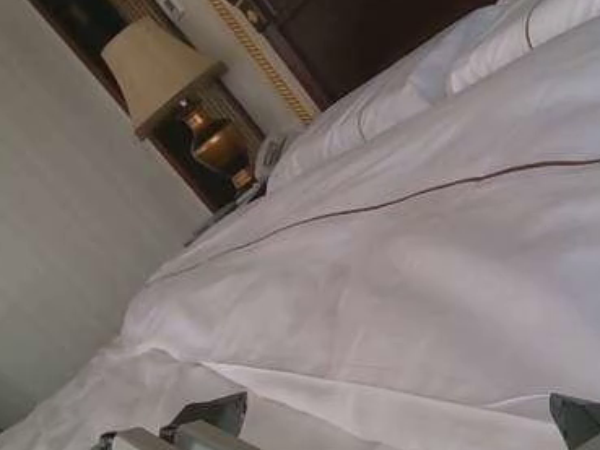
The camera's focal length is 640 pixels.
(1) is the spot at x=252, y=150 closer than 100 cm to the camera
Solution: no
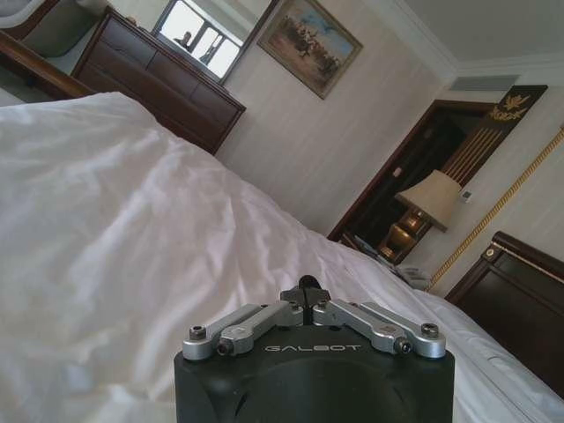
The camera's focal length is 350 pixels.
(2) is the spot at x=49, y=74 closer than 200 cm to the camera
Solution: yes
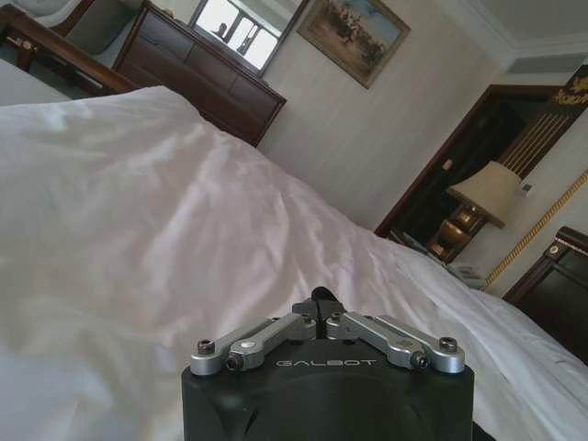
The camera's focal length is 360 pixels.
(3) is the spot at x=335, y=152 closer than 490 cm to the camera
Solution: yes
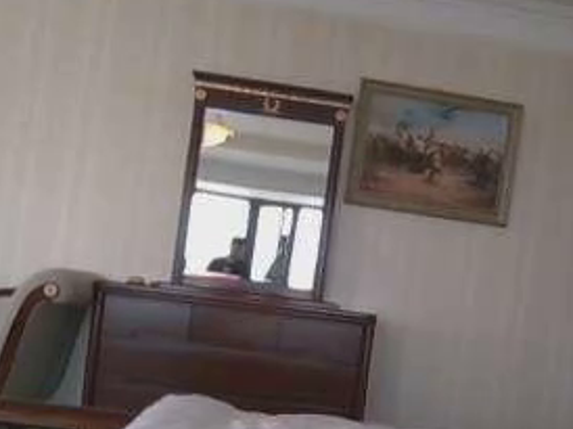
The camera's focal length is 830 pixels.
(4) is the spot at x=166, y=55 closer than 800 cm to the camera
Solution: yes
